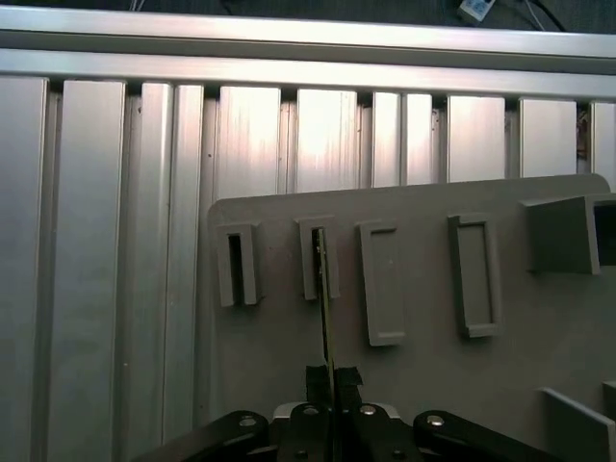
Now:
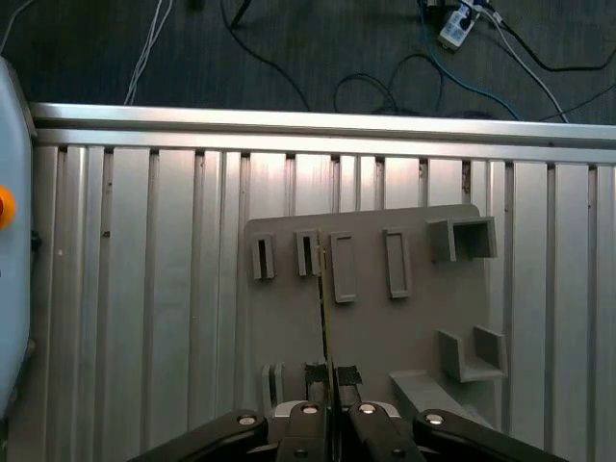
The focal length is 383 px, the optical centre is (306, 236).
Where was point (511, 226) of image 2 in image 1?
out of view
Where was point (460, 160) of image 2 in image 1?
[573, 101]
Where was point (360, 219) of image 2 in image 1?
[411, 200]
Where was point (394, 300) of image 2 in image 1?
[469, 341]
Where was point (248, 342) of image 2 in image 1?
[216, 411]
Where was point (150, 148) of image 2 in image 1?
[49, 78]
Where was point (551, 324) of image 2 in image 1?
out of view
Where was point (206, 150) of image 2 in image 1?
[145, 82]
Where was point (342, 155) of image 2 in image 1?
[376, 92]
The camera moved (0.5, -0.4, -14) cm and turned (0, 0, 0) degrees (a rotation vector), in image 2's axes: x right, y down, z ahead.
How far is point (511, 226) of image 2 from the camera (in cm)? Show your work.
In image 1: out of view, so can't triangulate
Depth by eye: about 34.6 cm
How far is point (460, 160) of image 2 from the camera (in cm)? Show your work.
In image 1: (573, 101)
Lens distortion: small
With the camera's turn undone = (573, 101) rotated by (0, 0, 0) degrees = (573, 101)
Parallax in x = 573 - 460 = 113 px
Pixels from centre = 573 - 306 = 267 px
Depth = (focal length * move right - pixels from centre * move ahead) / parallax = (383 * 0.5 - 267 * (-14)) / 113 = (191.5 - (-3738)) / 113 = 3929.5 / 113 = 34.8 cm
